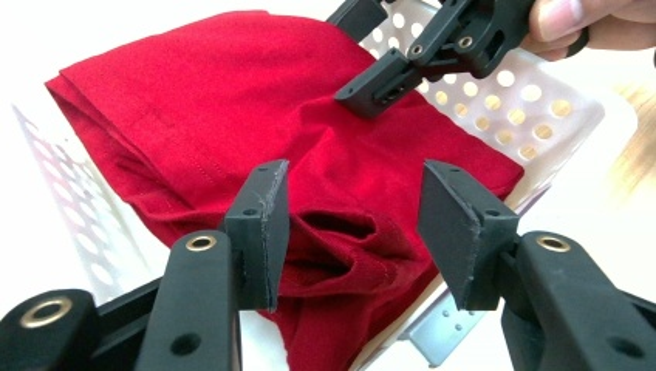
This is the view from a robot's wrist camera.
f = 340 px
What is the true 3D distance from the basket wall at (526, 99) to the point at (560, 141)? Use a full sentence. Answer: The Euclidean distance from the basket wall at (526, 99) to the point at (560, 141) measures 2.7 centimetres.
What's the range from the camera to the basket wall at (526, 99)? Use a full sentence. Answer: The basket wall at (526, 99) lies at roughly 17.2 centimetres from the camera.
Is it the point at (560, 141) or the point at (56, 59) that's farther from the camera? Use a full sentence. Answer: From the camera's viewpoint, the farther of the point at (560, 141) and the point at (56, 59) is the point at (56, 59).
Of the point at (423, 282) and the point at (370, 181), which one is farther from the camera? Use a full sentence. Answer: Of the point at (370, 181) and the point at (423, 282), the more remote from the camera is the point at (370, 181).
